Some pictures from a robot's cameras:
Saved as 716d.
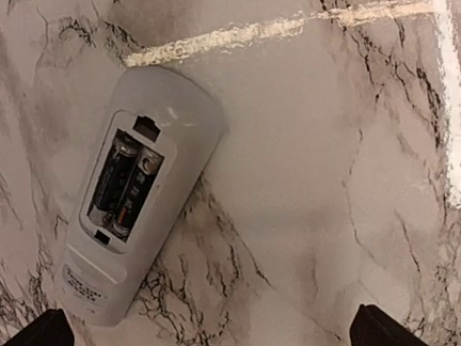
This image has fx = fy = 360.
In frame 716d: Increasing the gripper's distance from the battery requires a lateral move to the right.
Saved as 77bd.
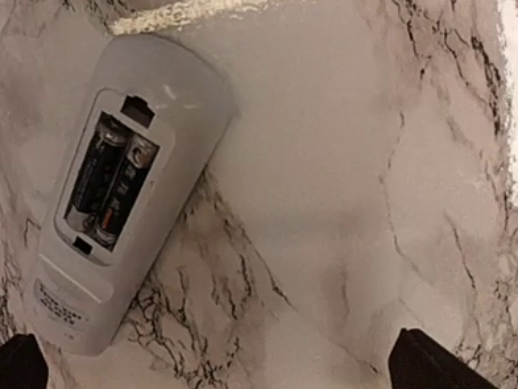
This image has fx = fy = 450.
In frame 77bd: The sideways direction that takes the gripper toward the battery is left.
